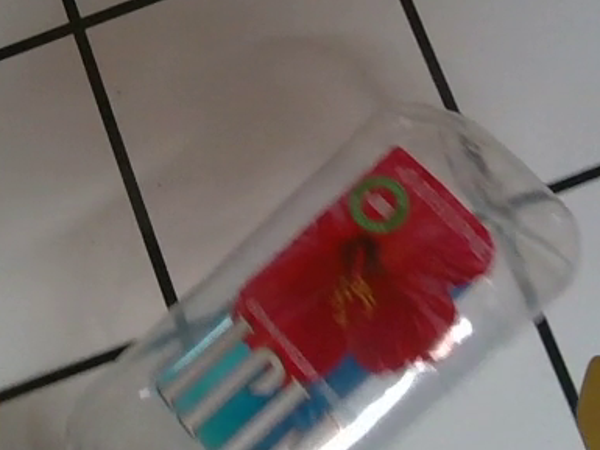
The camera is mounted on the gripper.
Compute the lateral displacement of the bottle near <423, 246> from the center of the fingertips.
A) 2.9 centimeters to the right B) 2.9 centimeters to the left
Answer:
A) 2.9 centimeters to the right
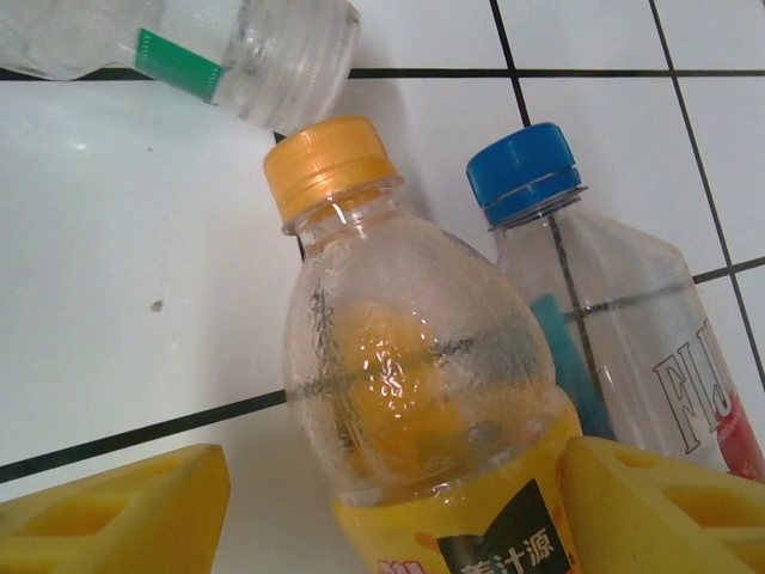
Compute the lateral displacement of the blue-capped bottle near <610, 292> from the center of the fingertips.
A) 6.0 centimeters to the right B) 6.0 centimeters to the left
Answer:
A) 6.0 centimeters to the right
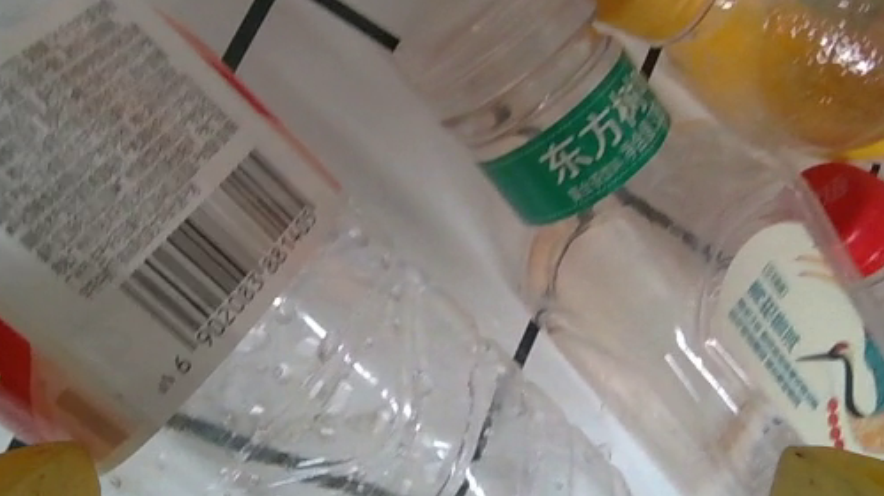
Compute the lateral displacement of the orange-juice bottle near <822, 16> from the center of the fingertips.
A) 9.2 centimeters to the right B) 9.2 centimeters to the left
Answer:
A) 9.2 centimeters to the right
